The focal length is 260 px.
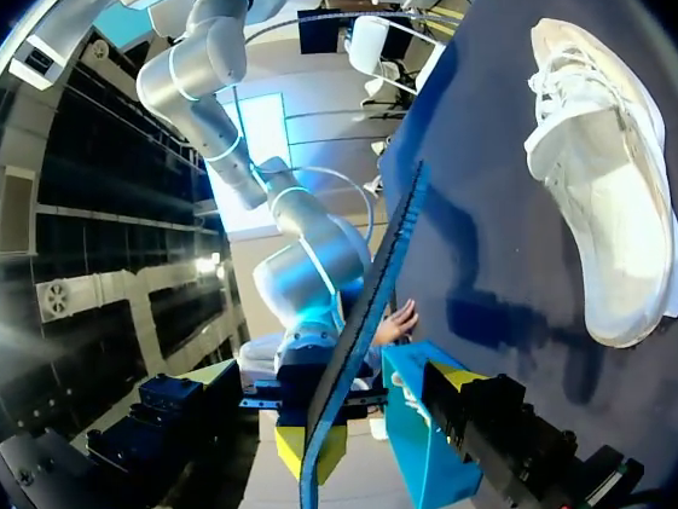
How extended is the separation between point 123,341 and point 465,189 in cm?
428.0

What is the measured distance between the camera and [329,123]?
6.716ft

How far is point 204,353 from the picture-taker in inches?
177.72

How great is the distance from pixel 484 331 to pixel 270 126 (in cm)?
173.5

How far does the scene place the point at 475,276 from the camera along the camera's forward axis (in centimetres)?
42.4

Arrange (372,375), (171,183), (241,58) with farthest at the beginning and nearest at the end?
(171,183) → (372,375) → (241,58)

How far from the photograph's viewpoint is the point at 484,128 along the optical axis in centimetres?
32.6

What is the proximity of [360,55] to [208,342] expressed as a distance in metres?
5.51

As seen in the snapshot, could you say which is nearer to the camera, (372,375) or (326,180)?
(372,375)

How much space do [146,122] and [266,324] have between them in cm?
422.3

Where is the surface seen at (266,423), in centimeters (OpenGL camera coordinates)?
(-72.6, -169.7, -209.0)

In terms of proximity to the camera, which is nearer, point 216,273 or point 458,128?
point 458,128

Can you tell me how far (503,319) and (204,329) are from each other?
5.51 meters

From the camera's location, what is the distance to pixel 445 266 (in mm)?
546

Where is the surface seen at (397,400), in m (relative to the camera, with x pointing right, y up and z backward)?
(0.176, -0.433, -0.659)

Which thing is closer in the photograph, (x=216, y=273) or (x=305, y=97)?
(x=305, y=97)

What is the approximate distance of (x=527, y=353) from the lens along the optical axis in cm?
27.5

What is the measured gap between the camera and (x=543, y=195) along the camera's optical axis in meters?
0.23

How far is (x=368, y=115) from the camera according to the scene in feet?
6.56

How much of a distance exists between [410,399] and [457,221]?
40.9 cm

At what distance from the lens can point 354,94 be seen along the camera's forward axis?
83.52 inches

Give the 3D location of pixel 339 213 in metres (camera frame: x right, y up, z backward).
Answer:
(0.001, 0.367, -2.262)

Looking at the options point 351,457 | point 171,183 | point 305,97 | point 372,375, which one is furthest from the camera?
point 171,183
